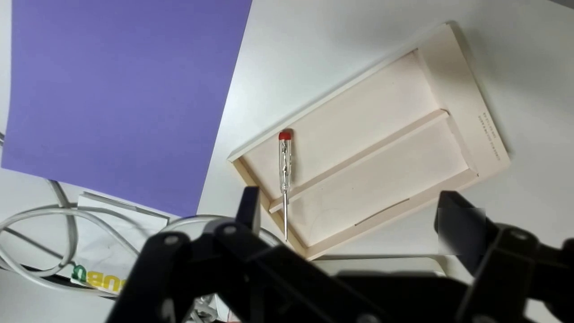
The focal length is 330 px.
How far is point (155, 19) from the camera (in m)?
0.37
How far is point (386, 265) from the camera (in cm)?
46.4
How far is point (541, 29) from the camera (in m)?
0.36
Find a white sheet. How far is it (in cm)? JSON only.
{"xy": [96, 251], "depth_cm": 49.1}
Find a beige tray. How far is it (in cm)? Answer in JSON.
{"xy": [473, 98], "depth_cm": 36.0}
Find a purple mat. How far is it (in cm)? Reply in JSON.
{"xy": [120, 93], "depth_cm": 40.6}
